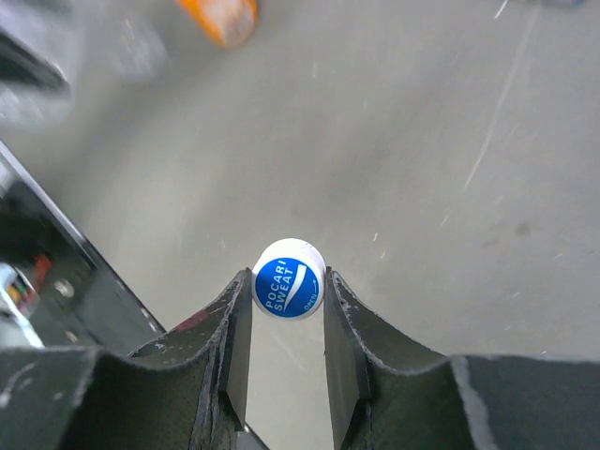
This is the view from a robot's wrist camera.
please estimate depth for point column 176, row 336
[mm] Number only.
82
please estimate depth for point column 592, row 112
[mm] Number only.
261
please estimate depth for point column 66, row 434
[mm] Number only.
29
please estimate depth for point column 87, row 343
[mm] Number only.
373
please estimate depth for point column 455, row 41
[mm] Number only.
304
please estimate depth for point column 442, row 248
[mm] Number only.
280
